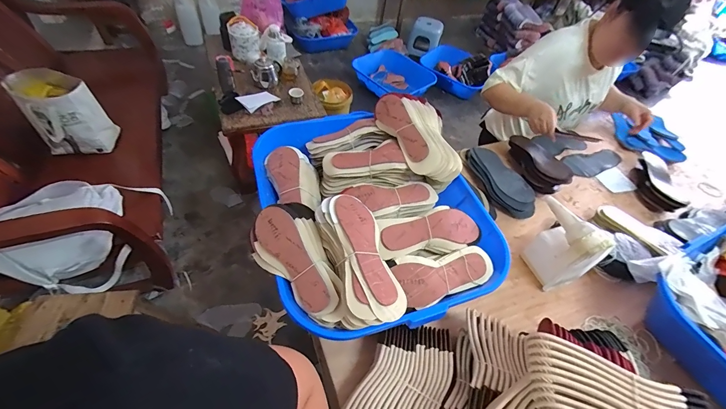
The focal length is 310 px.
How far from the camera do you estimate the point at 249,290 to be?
144.3cm

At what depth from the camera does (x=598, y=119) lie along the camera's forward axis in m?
1.409

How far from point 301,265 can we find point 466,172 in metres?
0.696

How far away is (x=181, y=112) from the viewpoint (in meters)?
2.005

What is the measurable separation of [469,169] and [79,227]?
121.0 cm

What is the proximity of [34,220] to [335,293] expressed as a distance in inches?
37.69

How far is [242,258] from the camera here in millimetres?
1520

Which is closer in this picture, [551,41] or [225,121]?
[551,41]

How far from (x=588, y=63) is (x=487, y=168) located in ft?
1.857

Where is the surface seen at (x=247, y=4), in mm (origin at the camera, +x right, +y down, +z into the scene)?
(-635, -1095, 1723)

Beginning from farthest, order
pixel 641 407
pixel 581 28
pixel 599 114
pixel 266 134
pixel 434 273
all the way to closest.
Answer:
1. pixel 599 114
2. pixel 581 28
3. pixel 266 134
4. pixel 434 273
5. pixel 641 407

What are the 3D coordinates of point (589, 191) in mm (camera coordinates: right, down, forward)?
(803, -47, 1114)

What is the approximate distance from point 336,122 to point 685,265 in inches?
36.78

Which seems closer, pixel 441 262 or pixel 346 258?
pixel 346 258

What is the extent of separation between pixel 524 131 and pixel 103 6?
2028 mm

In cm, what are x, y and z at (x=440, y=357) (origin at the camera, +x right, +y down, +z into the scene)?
(15.6, 30.8, 63.1)

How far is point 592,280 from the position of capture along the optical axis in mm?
881

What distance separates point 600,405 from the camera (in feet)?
1.413

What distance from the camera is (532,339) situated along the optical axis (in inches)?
19.70

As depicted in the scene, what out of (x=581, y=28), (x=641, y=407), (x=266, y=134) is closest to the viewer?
(x=641, y=407)

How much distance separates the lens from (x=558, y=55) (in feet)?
3.732

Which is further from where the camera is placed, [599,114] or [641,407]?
[599,114]

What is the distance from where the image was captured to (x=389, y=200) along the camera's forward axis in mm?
758
